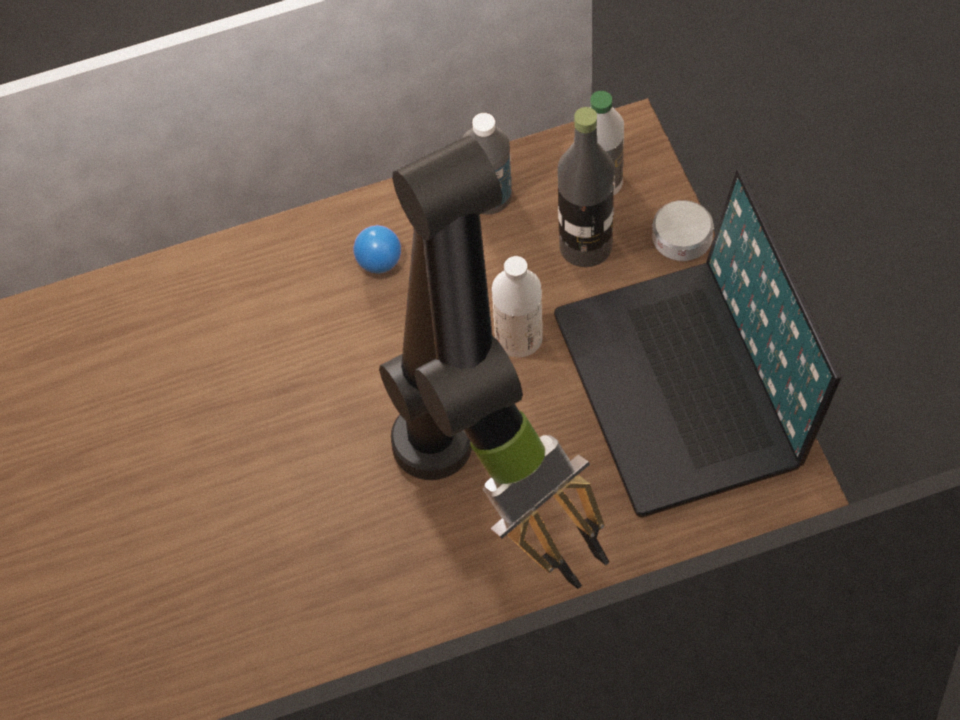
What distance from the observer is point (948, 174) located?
4.288 metres

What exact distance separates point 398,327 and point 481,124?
0.304 meters

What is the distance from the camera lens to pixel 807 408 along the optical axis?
3.198 m

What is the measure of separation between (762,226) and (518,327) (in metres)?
0.357

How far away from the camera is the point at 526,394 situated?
10.996ft

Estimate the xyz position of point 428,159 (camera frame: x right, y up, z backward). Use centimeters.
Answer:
(-5.5, 21.3, -260.8)

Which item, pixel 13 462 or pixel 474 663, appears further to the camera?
pixel 13 462

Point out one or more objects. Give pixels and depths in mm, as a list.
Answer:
- bottle [585,196]: 3308 mm

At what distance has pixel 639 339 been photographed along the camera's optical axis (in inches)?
132.94

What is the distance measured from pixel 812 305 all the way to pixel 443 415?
5.339 ft

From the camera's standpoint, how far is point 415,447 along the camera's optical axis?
10.724 ft

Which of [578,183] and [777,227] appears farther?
[777,227]

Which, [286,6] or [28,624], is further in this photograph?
[286,6]

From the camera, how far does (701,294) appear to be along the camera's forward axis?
11.187 ft

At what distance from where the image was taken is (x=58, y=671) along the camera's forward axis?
3.163m

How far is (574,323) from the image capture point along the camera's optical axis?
3.394 meters

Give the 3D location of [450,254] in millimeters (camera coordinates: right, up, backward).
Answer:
(-31, 112, -2617)

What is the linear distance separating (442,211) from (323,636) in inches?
31.24
